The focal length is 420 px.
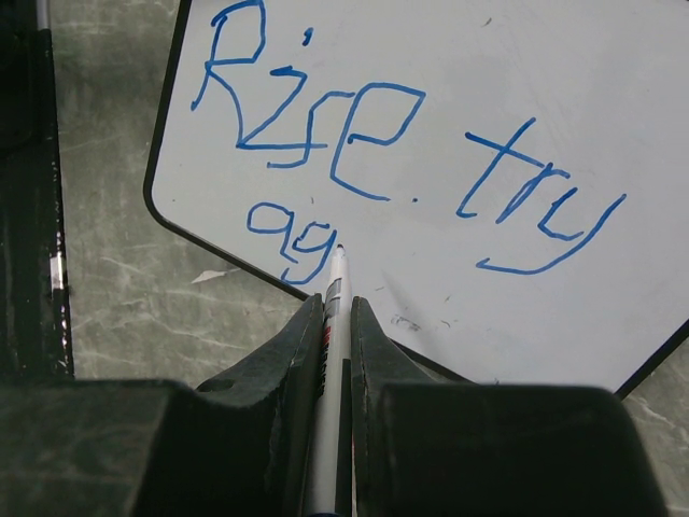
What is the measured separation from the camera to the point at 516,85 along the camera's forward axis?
18.6cm

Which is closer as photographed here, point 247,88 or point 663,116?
point 663,116

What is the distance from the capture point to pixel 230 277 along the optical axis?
30.5cm

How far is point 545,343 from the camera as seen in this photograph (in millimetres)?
226

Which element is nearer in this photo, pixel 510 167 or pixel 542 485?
pixel 542 485

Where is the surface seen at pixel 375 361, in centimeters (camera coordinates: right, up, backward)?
(0.5, -2.3, -9.2)

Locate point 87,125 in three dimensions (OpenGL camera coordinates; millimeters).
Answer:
(-226, 110, -356)

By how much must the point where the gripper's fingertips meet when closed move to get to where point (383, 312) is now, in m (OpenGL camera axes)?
(0.023, -0.015, -0.097)

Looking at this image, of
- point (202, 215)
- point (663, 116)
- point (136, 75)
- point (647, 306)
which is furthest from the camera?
point (136, 75)

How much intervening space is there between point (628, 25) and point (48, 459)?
21.9cm

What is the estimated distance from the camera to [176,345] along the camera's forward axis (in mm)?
300

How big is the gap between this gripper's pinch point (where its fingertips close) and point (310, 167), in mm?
100

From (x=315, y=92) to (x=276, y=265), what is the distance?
10.1cm

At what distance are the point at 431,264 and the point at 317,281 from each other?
0.222 ft

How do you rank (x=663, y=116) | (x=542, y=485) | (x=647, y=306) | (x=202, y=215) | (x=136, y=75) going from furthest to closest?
(x=136, y=75) > (x=202, y=215) > (x=647, y=306) > (x=663, y=116) > (x=542, y=485)

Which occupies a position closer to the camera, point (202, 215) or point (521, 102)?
point (521, 102)

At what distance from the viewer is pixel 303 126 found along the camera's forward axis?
216mm

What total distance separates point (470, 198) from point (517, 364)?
98 mm

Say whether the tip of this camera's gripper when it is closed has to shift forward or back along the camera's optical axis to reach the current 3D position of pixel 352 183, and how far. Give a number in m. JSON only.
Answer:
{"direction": "forward", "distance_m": 0.072}

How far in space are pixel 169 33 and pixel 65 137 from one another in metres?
0.126

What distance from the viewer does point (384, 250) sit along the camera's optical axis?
23.1cm

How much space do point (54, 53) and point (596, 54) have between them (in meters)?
0.438

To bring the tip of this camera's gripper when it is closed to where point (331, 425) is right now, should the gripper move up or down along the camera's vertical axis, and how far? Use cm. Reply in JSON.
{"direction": "down", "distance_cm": 2.0}

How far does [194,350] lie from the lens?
297 mm

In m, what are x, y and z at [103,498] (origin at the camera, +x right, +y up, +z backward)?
(-0.017, -0.017, -0.029)

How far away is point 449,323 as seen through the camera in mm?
237

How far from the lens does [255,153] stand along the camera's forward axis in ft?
0.749
